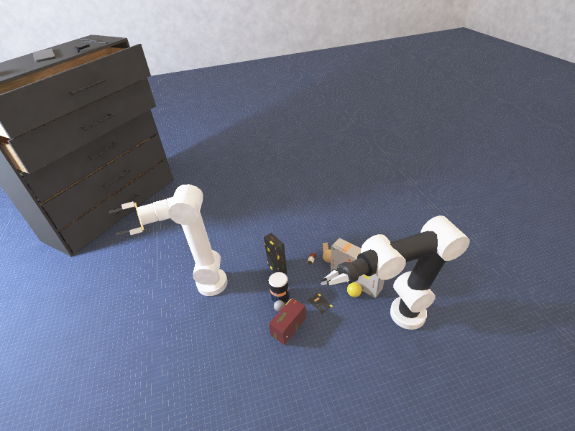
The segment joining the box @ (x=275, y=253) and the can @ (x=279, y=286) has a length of 0.15 metres.
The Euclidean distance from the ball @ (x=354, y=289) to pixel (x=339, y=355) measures 0.26 metres.
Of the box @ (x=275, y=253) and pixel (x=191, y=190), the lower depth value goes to pixel (x=191, y=190).
